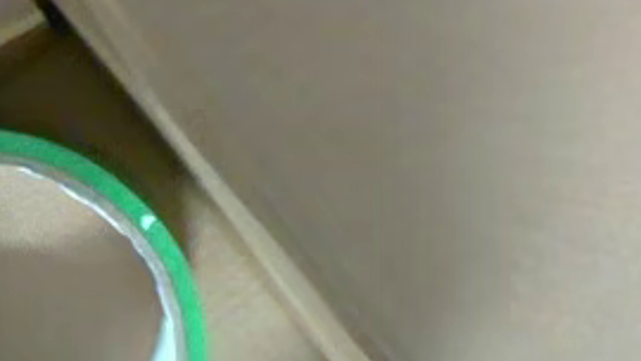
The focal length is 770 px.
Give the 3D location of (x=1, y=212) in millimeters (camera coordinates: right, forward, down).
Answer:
(-81, 187, 8)

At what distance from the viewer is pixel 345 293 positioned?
0.111 metres

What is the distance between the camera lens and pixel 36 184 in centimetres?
18.8

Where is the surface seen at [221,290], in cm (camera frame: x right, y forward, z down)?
(-2.7, 20.3, 2.9)

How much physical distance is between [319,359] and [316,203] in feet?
0.364

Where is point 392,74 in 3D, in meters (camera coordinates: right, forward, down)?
(0.010, 0.116, -0.016)

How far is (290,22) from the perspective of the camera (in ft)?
0.356

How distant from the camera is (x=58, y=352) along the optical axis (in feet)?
0.634

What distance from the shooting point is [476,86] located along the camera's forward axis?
122 mm

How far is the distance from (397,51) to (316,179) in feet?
0.076

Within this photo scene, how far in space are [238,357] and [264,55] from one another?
11.9 centimetres

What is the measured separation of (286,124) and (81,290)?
109mm

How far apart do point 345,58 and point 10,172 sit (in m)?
0.112

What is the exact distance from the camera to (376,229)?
113 millimetres

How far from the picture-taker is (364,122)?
0.113 metres

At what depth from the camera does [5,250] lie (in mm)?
188

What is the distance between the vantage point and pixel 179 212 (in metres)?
0.198
